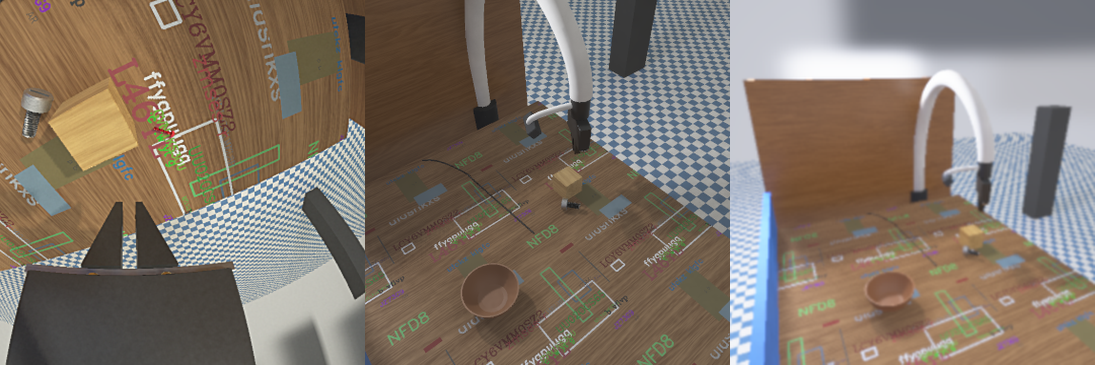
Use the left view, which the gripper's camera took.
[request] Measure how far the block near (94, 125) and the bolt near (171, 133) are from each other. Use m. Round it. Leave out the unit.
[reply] 0.10
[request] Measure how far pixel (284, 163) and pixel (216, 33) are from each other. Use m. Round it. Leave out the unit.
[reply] 0.21
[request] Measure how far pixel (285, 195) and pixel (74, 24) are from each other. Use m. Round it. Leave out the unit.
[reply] 1.85
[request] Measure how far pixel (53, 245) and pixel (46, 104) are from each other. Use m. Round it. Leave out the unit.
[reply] 0.25
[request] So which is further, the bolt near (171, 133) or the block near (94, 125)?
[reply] bolt
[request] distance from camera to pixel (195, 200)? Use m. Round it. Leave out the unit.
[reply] 0.31
